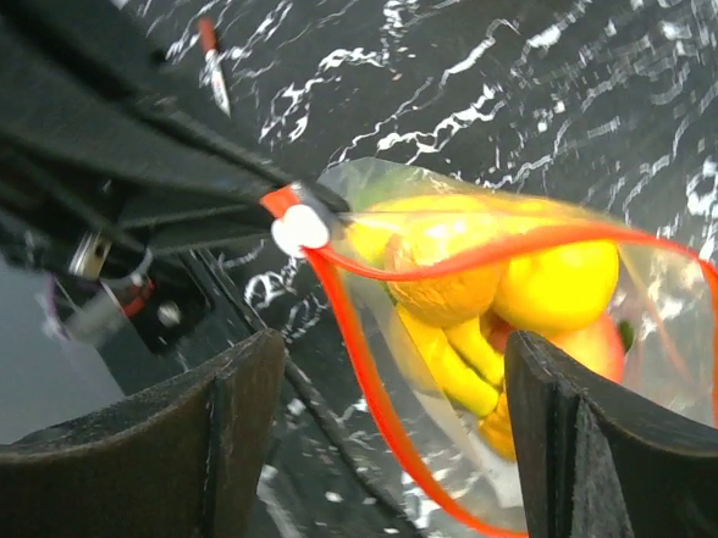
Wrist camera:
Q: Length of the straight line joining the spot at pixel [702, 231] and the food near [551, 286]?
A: I get 8.0 inches.
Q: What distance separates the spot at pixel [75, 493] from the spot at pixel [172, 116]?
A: Close to 5.2 inches.
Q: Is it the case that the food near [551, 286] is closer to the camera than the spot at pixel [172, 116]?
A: No
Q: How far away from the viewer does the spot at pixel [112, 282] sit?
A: I'd say 19.9 inches.
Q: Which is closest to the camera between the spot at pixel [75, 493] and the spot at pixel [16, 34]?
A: the spot at pixel [75, 493]
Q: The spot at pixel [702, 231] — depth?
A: Close to 14.3 inches.
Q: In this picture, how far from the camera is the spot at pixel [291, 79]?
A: Close to 20.2 inches.
